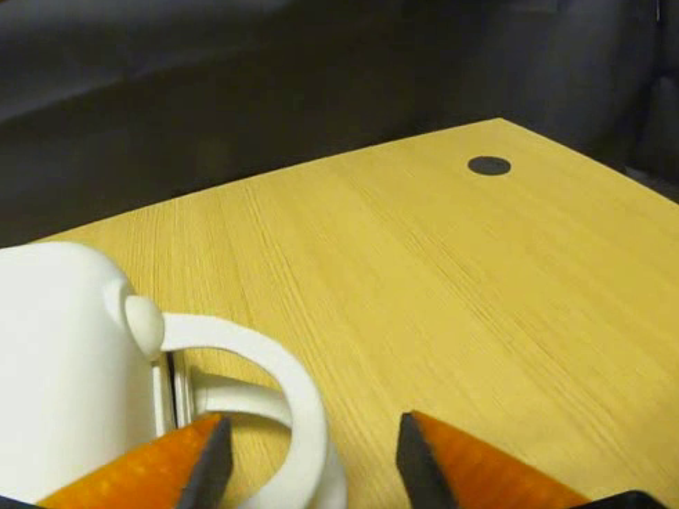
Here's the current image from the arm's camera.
Depth-wise, of the wooden table at (546, 288) and pixel (569, 134), the nearer is the wooden table at (546, 288).
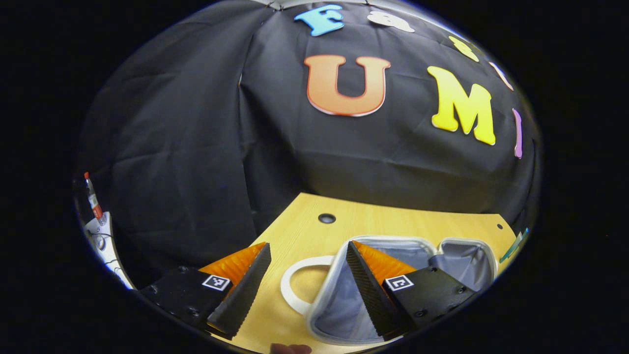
Depth-wise, of pixel (313, 159) and the wooden table at (295, 231), the nearer is the wooden table at (295, 231).
